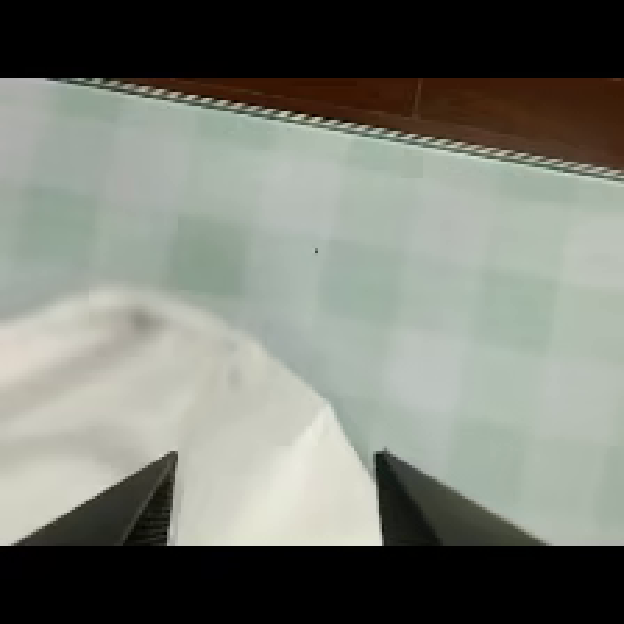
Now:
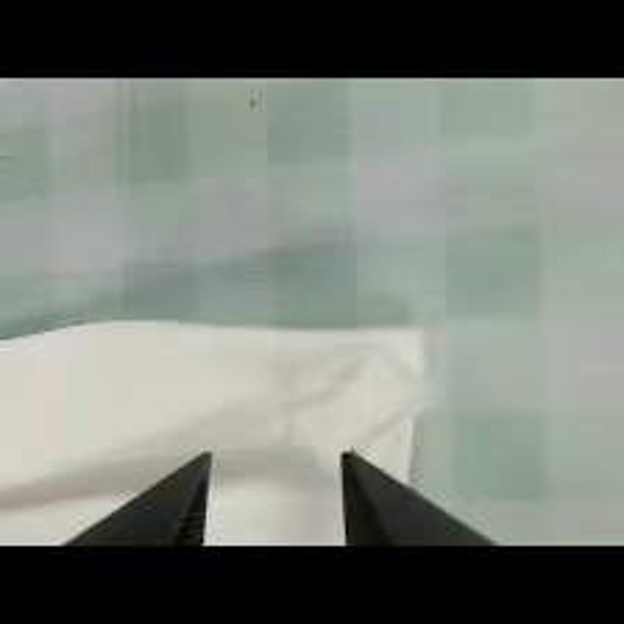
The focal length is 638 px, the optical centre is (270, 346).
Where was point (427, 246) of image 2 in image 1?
[436, 415]
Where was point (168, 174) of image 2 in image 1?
[216, 281]
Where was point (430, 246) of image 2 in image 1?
[439, 415]
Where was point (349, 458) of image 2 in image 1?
on the gripper
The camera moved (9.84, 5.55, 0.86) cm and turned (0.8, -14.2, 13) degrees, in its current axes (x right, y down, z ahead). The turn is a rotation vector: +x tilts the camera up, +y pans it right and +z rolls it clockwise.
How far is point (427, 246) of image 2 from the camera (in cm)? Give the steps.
Same point in image 1: (436, 415)
Lens distortion: small
Without the rotation = (436, 415) rotated by (-0.8, 14.2, -13) degrees = (634, 369)
Disparity in x = 634 - 427 = 207 px
Pixels from centre = 634 - 270 = 364 px
Depth = (focal length * move right - pixels from centre * move ahead) / disparity = (638 * 9.84 - 364 * 0.86) / 207 = (6277.92 - 313.04) / 207 = 5964.88 / 207 = 28.8 cm
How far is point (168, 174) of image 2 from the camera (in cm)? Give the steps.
Same point in image 1: (216, 281)
Lens distortion: small
Without the rotation = (216, 281) rotated by (-0.8, 14.2, -13) degrees = (361, 285)
Disparity in x = 361 - 168 = 193 px
Pixels from centre = 361 - 270 = 91 px
Depth = (focal length * move right - pixels from centre * move ahead) / disparity = (638 * 9.84 - 91 * 0.86) / 193 = (6277.92 - 78.26) / 193 = 6199.66 / 193 = 32.1 cm
